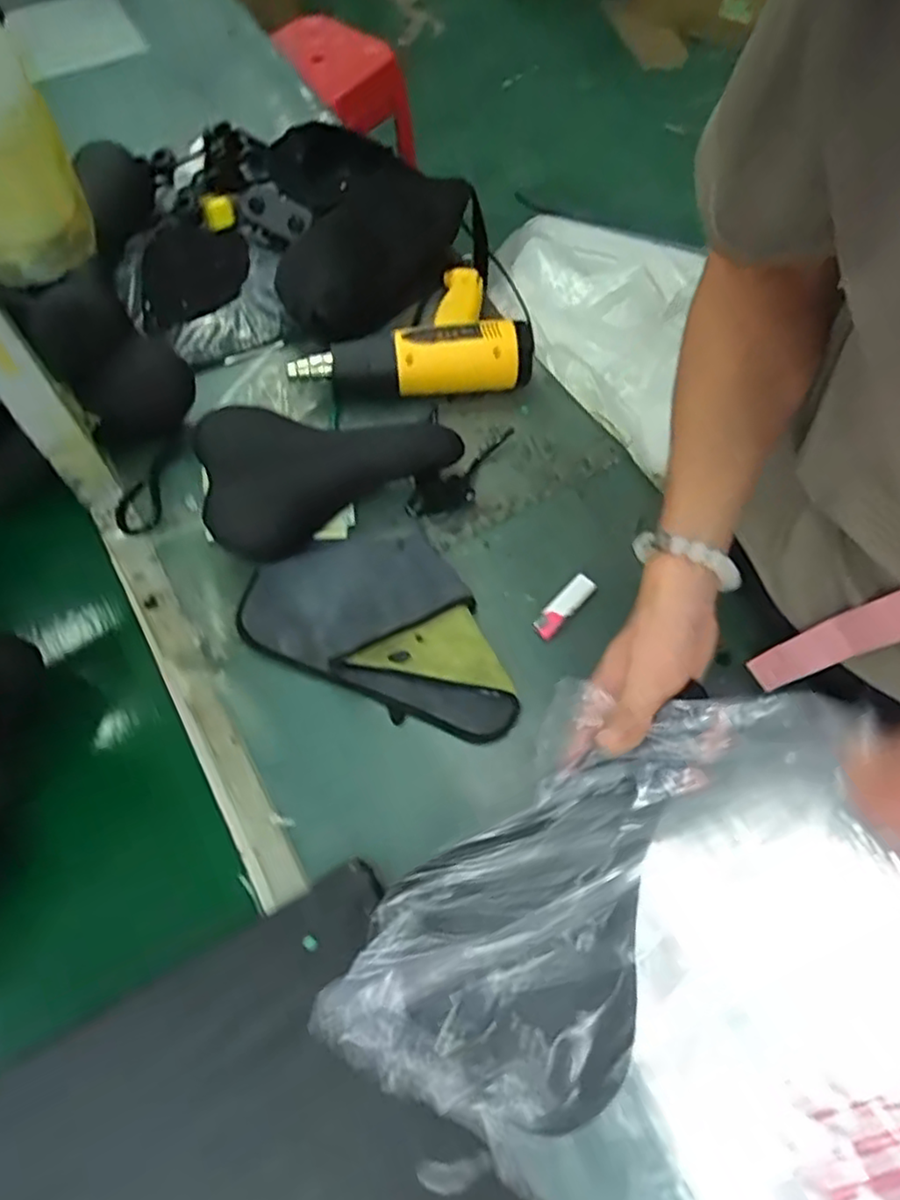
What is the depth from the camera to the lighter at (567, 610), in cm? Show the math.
Edge pixels: (590, 578), (538, 635)
Physical span across the line of sight ≈ 7.6 cm
Span in the image = sqrt((590 - 538)^2 + (635 - 578)^2) = 77 px
Focal length ≈ 690 px
Depth = focal length * physical span / span in the image = 690 * 7.6 / 77 = 68.1 cm
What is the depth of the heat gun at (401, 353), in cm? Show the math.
Edge pixels: (286, 369), (535, 345)
Physical span across the line of sight ≈ 28.9 cm
Span in the image = sqrt((535 - 286)^2 + (369 - 345)^2) = 250 px
Depth = focal length * physical span / span in the image = 690 * 28.9 / 250 = 79.8 cm
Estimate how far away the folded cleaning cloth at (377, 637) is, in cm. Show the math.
Edge pixels: (252, 574), (519, 715)
Physical span across the line of sight ≈ 29.1 cm
Span in the image = sqrt((519 - 252)^2 + (715 - 574)^2) = 302 px
Depth = focal length * physical span / span in the image = 690 * 29.1 / 302 = 66.5 cm
